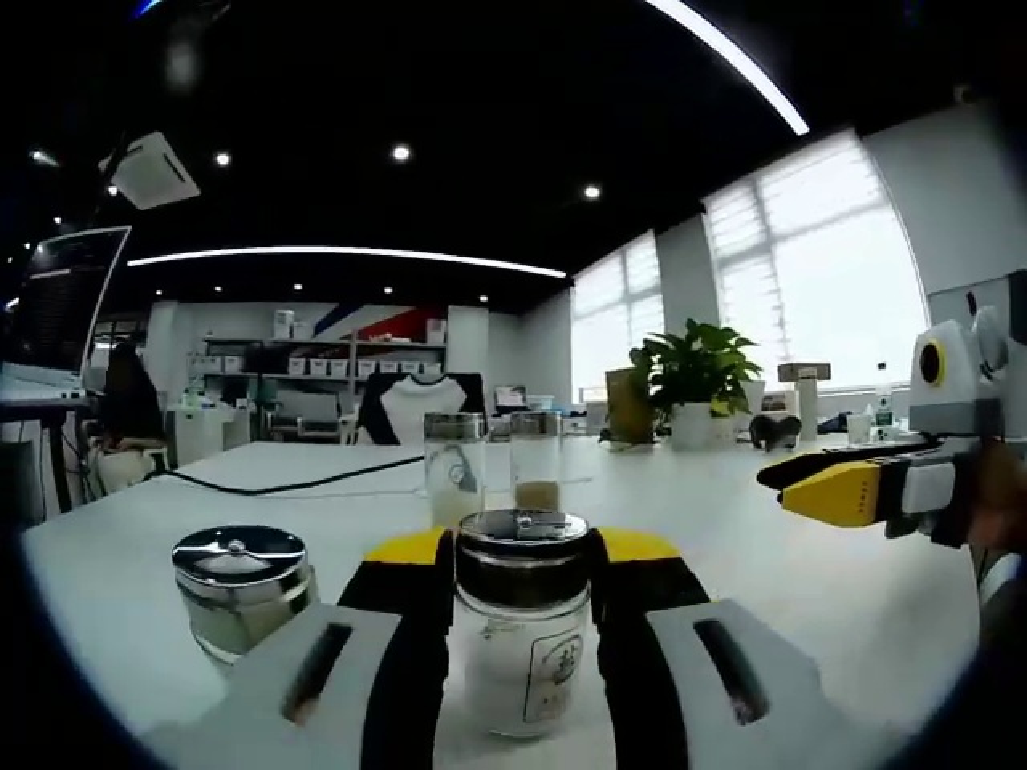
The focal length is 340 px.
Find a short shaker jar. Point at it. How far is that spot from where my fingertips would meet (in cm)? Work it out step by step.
Where the fingertips would meet: at (517, 511), depth ≈ 12.4 cm
Short shaker jar: at (454, 437), depth ≈ 27.7 cm
Forward = object depth - fingertip depth = 27.7 - 12.4 = 15.3 cm
Right of the fingertips ≈ -5.5 cm
Down from the fingertips ≈ -0.3 cm
Straight-line distance = √(forward² + right² + down²) = √(15.3² + (-5.5)² + (-0.3)²) = 16.3 cm
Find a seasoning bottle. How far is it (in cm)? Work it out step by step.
Position in the image: (533, 429)
Edge pixels: (511, 460), (559, 460)
Size in the image = 559 - 511 = 48 px
Real size ≈ 4.8 cm
Depth = focal length × real size / size in the image = 340 × 4.8 / 48 = 34.0 cm
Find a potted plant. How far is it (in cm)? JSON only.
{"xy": [686, 372], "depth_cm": 85.0}
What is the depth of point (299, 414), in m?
3.952
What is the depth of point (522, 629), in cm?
8.7
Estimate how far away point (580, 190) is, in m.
2.949
